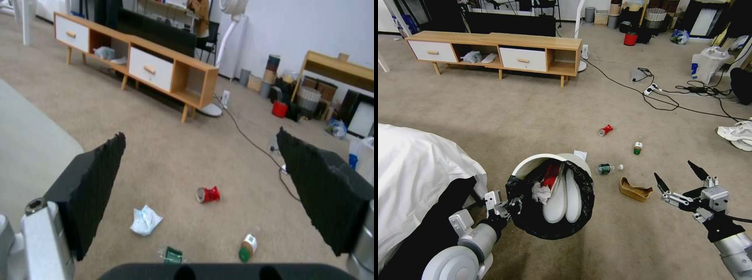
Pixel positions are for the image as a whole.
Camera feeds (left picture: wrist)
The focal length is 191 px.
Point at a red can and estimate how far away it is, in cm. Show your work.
Pixel: (207, 194)
Edge pixels: (196, 195), (220, 193)
Span in pixels = √((220 - 196)² + (195 - 193)²) = 24 px
True span ≈ 11.9 cm
Distance = focal length × true span / span in pixels = 191 × 11.9 / 24 = 94.7 cm
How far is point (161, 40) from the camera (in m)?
1.931
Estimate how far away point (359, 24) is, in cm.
345.9
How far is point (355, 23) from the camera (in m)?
3.477
